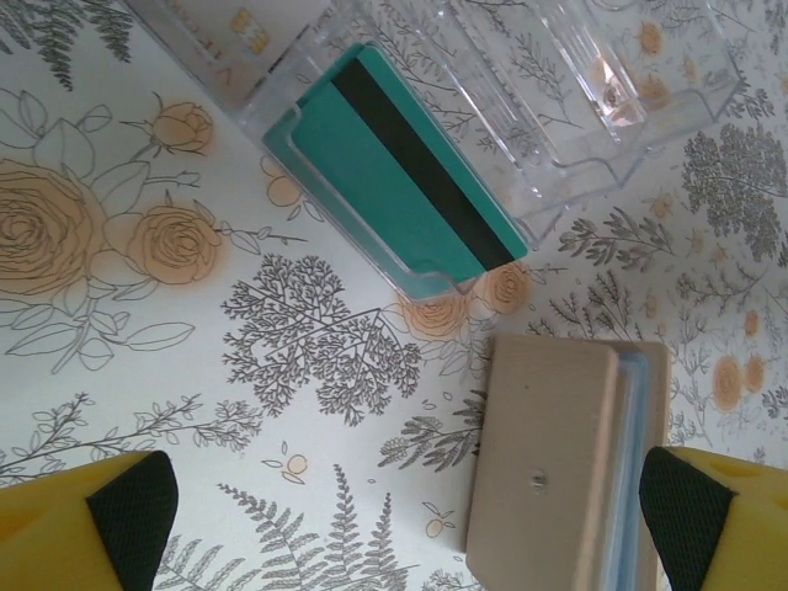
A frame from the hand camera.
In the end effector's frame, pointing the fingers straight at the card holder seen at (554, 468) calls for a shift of 0.06m to the right and 0.06m down.
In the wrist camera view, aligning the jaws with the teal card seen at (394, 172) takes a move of 0.00m to the left and 0.04m up.
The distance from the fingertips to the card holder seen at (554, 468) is 0.11m.
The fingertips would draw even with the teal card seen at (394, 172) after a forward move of 0.10m.
